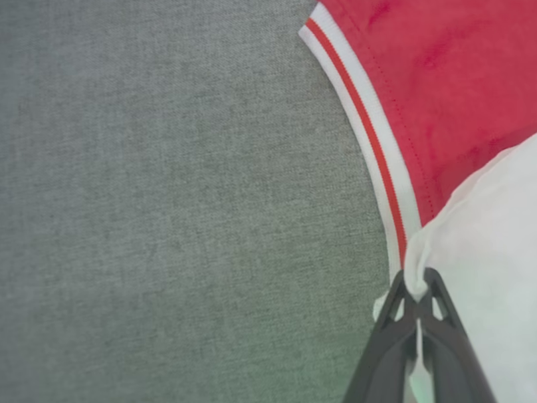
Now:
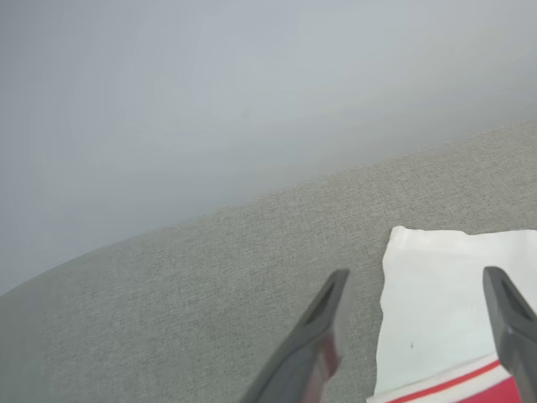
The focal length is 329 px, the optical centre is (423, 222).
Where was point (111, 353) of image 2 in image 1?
out of view
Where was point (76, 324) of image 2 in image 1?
out of view
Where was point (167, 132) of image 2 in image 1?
out of view
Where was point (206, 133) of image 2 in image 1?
out of view
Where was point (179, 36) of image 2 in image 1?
out of view
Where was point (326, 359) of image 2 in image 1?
on the gripper
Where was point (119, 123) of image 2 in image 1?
out of view
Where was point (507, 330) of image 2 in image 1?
moved
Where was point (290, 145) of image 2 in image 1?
out of view
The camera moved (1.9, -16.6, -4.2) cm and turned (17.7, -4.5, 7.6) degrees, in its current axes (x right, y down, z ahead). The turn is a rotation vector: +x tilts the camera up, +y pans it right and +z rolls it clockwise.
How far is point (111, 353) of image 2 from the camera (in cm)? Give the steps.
In image 1: out of view, so can't triangulate
Depth by eye ≈ 23.7 cm
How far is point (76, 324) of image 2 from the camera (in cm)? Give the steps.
In image 1: out of view, so can't triangulate
Depth by eye ≈ 25.0 cm
